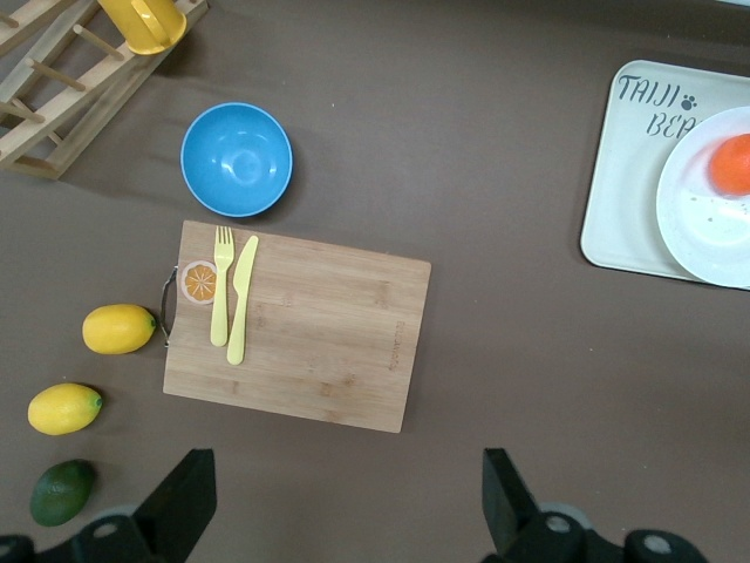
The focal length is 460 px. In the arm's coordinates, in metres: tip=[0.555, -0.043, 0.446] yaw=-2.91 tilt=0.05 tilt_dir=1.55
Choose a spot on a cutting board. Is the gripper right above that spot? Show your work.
Cutting board: at (316, 329)
Spot straight below the gripper: (375, 286)
Offset right in the image ≈ -0.080 m
Offset up in the image ≈ -0.055 m
Image right, in the arm's axes = (cos(yaw), sin(yaw)) = (cos(-2.91), sin(-2.91)) = (-0.973, -0.230)
Image up, in the arm's axes = (-sin(yaw), cos(yaw)) = (0.230, -0.973)
Move = offset right × image right + offset up × image up = -0.080 × (-0.973, -0.230) + (-0.055) × (0.230, -0.973) = (0.065, 0.072) m
New position = tip + move = (0.555, -0.043) + (0.065, 0.072) = (0.620, 0.029) m
Length of the move = √(0.065² + 0.072²) = 0.097 m
Lined up (within 0.02 m)? 0.097 ≥ 0.02, so no
